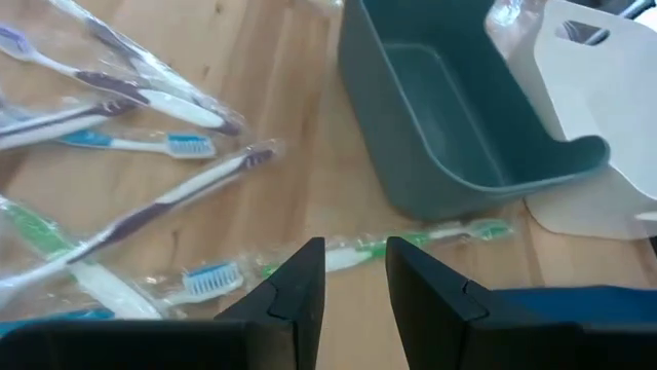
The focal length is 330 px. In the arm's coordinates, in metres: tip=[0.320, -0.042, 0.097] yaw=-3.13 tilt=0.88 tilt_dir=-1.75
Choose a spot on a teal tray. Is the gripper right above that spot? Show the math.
Teal tray: at (451, 113)
Going straight down, the gripper lands at: (307, 304)
Gap right in the image ≈ 0.126 m
Gap up in the image ≈ 0.174 m
Image right, in the arm's axes = (cos(yaw), sin(yaw)) = (cos(-3.13), sin(-3.13)) = (-1.000, -0.012)
Image up, in the arm's axes = (-sin(yaw), cos(yaw)) = (0.012, -1.000)
Move = gap right × image right + gap up × image up = 0.126 × (-1.000, -0.012) + 0.174 × (0.012, -1.000) = (-0.124, -0.176) m
Goal = tip + move = (0.320, -0.042) + (-0.124, -0.176) = (0.196, -0.218) m
Distance to move = √((-0.124)² + (-0.176)²) = 0.215 m
Lined up (within 0.02 m)? 0.215 ≥ 0.02, so no
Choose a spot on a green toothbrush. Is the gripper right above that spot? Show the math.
Green toothbrush: at (451, 233)
Going straight down, the gripper lands at: (307, 304)
Gap right in the image ≈ 0.104 m
Gap up in the image ≈ 0.054 m
Image right, in the arm's axes = (cos(yaw), sin(yaw)) = (cos(-3.13), sin(-3.13)) = (-1.000, -0.012)
Image up, in the arm's axes = (-sin(yaw), cos(yaw)) = (0.012, -1.000)
Move = gap right × image right + gap up × image up = 0.104 × (-1.000, -0.012) + 0.054 × (0.012, -1.000) = (-0.103, -0.055) m
Goal = tip + move = (0.320, -0.042) + (-0.103, -0.055) = (0.217, -0.097) m
Distance to move = √((-0.103)² + (-0.055)²) = 0.117 m
Lined up (within 0.02 m)? 0.117 ≥ 0.02, so no
